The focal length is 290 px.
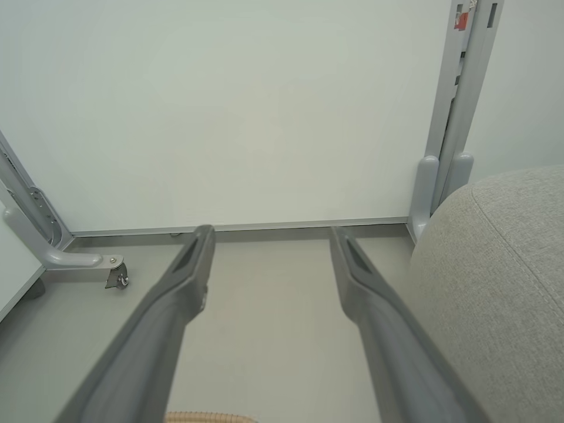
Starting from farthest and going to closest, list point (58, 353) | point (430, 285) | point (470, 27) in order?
point (58, 353) → point (470, 27) → point (430, 285)

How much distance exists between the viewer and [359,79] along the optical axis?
1.829 ft

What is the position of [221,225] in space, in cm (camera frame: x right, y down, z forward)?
(-16.4, 3.8, 77.7)

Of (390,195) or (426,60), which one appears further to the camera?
(390,195)

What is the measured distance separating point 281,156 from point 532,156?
0.518 m

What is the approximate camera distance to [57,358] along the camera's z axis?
575 millimetres

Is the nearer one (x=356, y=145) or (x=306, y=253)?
(x=356, y=145)

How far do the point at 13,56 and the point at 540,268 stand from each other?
2.968 feet

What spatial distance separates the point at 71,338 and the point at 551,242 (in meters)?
0.858

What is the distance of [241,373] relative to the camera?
0.522 metres

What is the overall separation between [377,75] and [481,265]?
397mm

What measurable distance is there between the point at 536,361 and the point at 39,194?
1.037m

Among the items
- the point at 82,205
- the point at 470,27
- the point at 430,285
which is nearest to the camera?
the point at 430,285

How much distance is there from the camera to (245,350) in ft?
1.836

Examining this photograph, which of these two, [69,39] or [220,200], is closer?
[69,39]

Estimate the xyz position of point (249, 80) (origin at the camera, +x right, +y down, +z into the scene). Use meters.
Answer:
(-0.063, -0.251, 0.567)

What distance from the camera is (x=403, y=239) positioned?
2.555 ft

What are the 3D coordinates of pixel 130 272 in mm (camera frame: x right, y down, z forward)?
(-433, 174, 785)

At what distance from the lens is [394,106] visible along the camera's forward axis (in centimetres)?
58.1

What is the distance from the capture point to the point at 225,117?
61.1cm

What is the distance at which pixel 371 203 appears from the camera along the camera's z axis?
710mm

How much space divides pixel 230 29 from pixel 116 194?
49.4cm

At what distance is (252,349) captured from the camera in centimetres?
56.1
